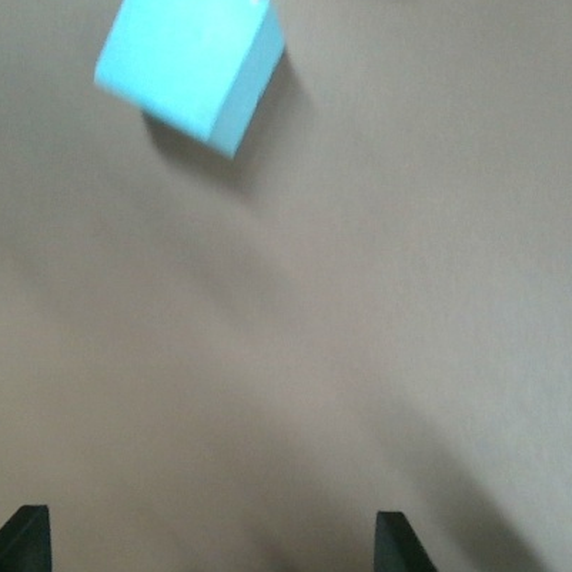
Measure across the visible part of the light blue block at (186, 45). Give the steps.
Real size ≈ 7.5 cm
Endpoints: (119, 14), (268, 83)
Size in pixels = sqrt((268 - 119)^2 + (83 - 14)^2) = 164 px
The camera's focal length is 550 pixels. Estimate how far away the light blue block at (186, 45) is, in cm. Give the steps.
Distance from the camera = focal length * real size / size in pixels = 550 * 7.5 / 164 = 25.2 cm
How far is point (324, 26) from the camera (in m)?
0.279
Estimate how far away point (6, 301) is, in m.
0.329
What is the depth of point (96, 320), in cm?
32.3
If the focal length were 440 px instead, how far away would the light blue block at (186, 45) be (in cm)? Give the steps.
Distance from the camera = focal length * real size / size in pixels = 440 * 7.5 / 164 = 20.1 cm
